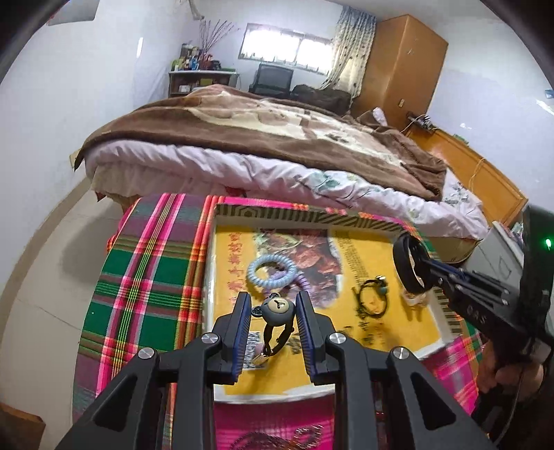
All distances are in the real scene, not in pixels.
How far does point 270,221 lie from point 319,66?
2.82m

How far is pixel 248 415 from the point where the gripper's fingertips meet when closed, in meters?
0.12

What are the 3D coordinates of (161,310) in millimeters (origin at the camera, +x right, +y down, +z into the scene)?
(-115, 69, 187)

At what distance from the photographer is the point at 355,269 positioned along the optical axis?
0.916ft

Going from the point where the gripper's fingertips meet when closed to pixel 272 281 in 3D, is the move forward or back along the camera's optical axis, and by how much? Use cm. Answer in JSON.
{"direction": "forward", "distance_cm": 9.0}

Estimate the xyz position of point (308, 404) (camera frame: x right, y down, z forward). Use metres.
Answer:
(0.031, 0.148, 0.152)

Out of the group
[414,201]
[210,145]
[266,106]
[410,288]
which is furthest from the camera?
[266,106]

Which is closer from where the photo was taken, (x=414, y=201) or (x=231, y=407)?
(x=231, y=407)

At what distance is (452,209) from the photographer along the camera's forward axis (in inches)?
29.20

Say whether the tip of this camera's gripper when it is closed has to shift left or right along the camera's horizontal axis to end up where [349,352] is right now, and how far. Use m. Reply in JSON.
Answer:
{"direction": "right", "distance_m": 0.027}

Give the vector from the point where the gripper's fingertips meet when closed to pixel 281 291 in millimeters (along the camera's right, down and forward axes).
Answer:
(8, 20, 101)

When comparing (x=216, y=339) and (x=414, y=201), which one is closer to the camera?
(x=216, y=339)

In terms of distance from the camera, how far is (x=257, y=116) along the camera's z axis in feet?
2.84

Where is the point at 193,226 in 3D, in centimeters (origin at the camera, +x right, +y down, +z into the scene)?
(-11.2, -2.2, 27.9)

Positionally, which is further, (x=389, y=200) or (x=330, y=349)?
(x=389, y=200)

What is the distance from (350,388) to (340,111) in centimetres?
262.3

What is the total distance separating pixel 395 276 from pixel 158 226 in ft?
1.18

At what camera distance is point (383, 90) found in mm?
1508

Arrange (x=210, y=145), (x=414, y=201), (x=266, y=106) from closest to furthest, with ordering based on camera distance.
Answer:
(x=210, y=145) → (x=414, y=201) → (x=266, y=106)

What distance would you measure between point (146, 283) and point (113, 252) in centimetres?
7.4

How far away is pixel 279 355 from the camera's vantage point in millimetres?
181

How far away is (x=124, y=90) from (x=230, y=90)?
2.923ft

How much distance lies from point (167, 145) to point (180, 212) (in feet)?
1.21

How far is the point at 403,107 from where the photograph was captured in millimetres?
1534

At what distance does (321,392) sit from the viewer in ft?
0.45

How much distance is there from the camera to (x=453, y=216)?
0.71 metres

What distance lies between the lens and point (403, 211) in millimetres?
640
